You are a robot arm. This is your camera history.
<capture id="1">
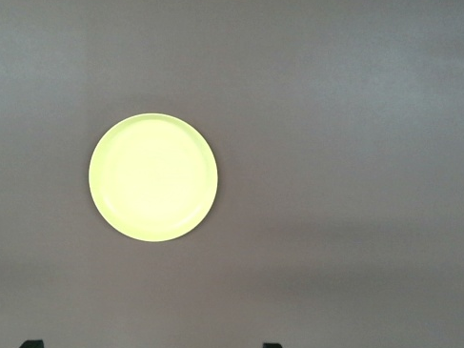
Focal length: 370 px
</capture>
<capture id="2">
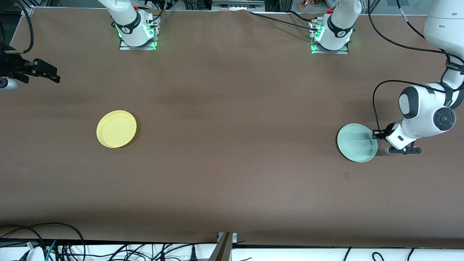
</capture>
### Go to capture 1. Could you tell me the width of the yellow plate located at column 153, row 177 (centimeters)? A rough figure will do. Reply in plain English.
Width-wise, the yellow plate located at column 153, row 177 comes in at 19 centimetres.

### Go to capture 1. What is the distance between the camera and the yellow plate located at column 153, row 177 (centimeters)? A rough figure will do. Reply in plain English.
Relative to the camera, the yellow plate located at column 153, row 177 sits at a depth of 55 centimetres.

